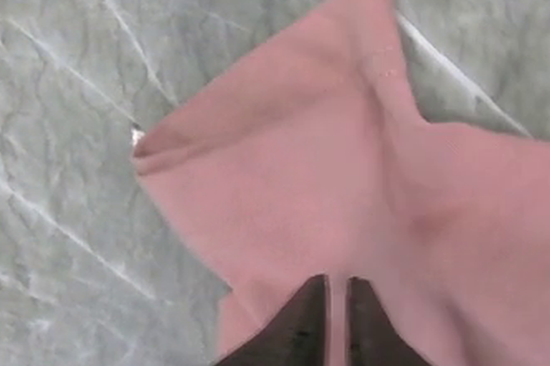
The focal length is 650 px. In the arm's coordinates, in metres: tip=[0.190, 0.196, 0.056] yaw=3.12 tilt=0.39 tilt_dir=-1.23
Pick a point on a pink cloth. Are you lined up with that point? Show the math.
Pink cloth: pixel (539, 282)
Spot straight below the gripper: (359, 214)
Error right in the picture: about 0.050 m
Error up in the picture: about -0.017 m
Picture right, in the arm's axes = (cos(yaw), sin(yaw)) = (cos(3.12), sin(3.12)) = (-1.000, 0.022)
Picture up, in the arm's axes = (-sin(yaw), cos(yaw)) = (-0.022, -1.000)
Move = error right * picture right + error up * picture up = 0.050 * (-1.000, 0.022) + (-0.017) * (-0.022, -1.000) = (-0.050, 0.018) m
Target = tip + move = (0.190, 0.196) + (-0.050, 0.018) = (0.140, 0.214) m
Distance to move = sqrt((-0.050)^2 + 0.018^2) = 0.053 m
Lined up (within 0.02 m)? 0.053 >= 0.02, so no
